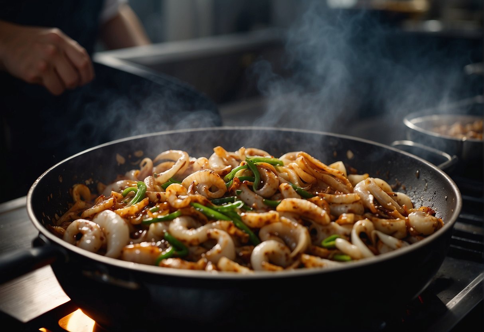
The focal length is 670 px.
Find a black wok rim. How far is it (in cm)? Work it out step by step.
Location: (250, 275)
Edges: (33, 221), (457, 214)
Apparent size = √((457 - 33)² + (221 - 214)²) = 424 px
Real size ≈ 30.1 cm
Depth = focal length × real size / apparent size = 670 × 30.1 / 424 = 47.6 cm
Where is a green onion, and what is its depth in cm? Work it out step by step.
Location: (162, 218)
Edges: (142, 222), (181, 213)
Apparent size = √((181 - 142)² + (222 - 213)²) = 40 px
Real size ≈ 3.5 cm
Depth = focal length × real size / apparent size = 670 × 3.5 / 40 = 58.6 cm
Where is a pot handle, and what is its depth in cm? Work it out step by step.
Location: (428, 149)
Edges: (394, 141), (456, 162)
Apparent size = √((456 - 394)² + (162 - 141)²) = 65 px
Real size ≈ 7.3 cm
Depth = focal length × real size / apparent size = 670 × 7.3 / 65 = 75.2 cm
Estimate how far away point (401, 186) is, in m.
0.697
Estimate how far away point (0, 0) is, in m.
0.952
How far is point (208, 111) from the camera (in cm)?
85.0
